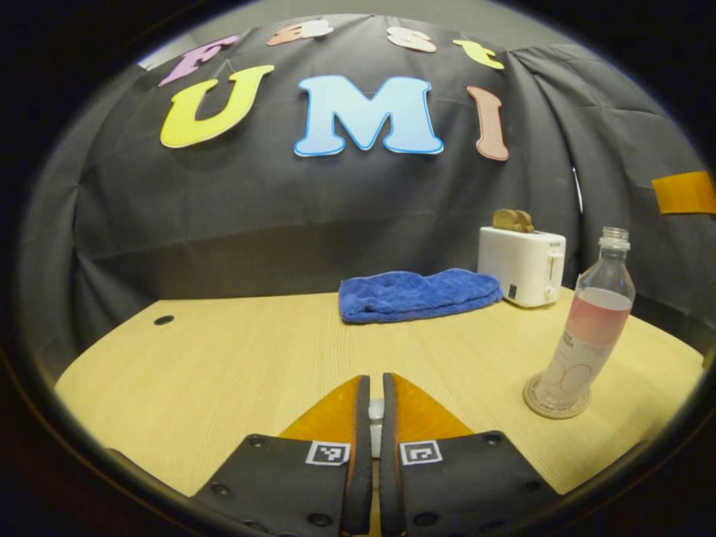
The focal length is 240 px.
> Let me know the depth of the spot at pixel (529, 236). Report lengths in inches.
15.5in
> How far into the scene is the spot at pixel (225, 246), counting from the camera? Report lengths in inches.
21.3in
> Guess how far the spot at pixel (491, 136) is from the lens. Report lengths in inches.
22.0in
